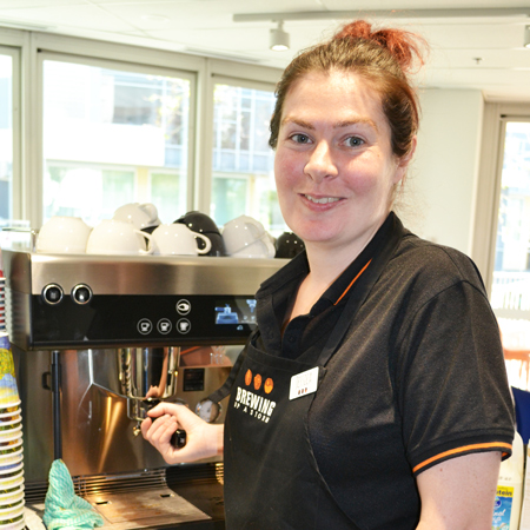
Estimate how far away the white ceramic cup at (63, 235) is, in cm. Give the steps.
Edges: (38, 234), (89, 234)
True size ≈ 9.1 cm
Apparent size = 89 − 38 = 51 px
Focal length ≈ 640 px
Depth = focal length × true size / apparent size = 640 × 9.1 / 51 = 114.2 cm
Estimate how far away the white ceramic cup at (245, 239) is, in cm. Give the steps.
Edges: (222, 238), (271, 238)
True size ≈ 10.3 cm
Apparent size = 271 − 222 = 49 px
Depth = focal length × true size / apparent size = 640 × 10.3 / 49 = 134.5 cm
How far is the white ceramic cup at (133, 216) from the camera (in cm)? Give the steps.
Edges: (112, 218), (159, 219)
True size ≈ 10.2 cm
Apparent size = √((159 − 112)² + (219 − 218)²) = 47 px
Depth = focal length × true size / apparent size = 640 × 10.2 / 47 = 138.9 cm
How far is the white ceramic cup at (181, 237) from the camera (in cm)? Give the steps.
Edges: (151, 241), (209, 240)
True size ≈ 11.1 cm
Apparent size = √((209 − 151)² + (241 − 240)²) = 58 px
Depth = focal length × true size / apparent size = 640 × 11.1 / 58 = 122.5 cm
